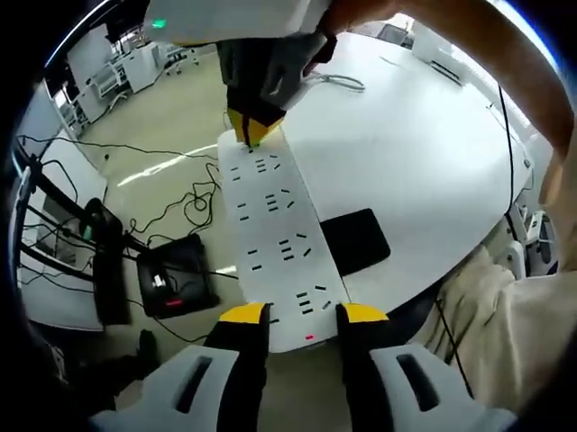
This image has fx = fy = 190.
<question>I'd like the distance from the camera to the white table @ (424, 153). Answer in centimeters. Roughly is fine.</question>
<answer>approx. 23 cm</answer>
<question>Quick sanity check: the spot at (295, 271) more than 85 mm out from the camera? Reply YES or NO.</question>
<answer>YES</answer>
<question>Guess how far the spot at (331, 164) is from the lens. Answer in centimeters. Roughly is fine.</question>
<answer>approx. 20 cm</answer>
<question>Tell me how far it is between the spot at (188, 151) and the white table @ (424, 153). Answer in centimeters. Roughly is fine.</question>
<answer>approx. 139 cm</answer>
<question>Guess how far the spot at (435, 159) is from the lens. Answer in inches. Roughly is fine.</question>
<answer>approx. 9 in</answer>
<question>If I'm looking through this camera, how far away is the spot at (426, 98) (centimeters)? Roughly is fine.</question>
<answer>approx. 34 cm</answer>
